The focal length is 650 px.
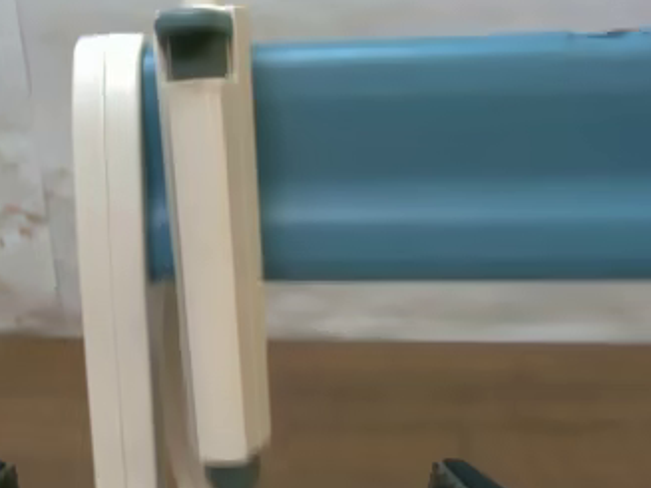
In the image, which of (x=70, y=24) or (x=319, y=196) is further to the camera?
(x=70, y=24)

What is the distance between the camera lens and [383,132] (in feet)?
0.640

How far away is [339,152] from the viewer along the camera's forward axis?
19.6 cm

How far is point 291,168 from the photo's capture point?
0.643ft

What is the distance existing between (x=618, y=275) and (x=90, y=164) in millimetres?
159

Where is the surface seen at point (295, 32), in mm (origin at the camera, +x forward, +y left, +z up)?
(462, 23, 147)

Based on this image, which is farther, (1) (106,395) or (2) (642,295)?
(2) (642,295)

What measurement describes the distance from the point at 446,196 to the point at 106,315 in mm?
110

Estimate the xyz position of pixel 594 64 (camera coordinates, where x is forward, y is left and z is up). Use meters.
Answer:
(0.193, -0.072, 0.049)

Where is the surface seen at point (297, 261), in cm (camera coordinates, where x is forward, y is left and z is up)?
(19.7, 0.9, -0.5)

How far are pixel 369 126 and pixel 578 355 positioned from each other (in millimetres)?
395

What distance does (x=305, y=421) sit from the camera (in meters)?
0.446

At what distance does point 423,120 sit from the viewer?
0.639 ft

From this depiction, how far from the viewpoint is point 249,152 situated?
17.9cm

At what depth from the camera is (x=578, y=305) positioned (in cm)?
54.1

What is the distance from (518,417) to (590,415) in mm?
48

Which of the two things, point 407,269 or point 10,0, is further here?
point 10,0

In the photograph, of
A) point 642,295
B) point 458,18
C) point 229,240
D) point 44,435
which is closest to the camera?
point 229,240

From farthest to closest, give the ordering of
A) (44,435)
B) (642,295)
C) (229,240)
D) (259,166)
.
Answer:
(642,295) > (44,435) > (259,166) > (229,240)

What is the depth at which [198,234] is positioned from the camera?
17.2cm

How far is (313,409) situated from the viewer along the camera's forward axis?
0.458 m

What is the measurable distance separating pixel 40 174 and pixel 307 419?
10.81 inches

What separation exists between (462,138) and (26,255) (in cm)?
42.2
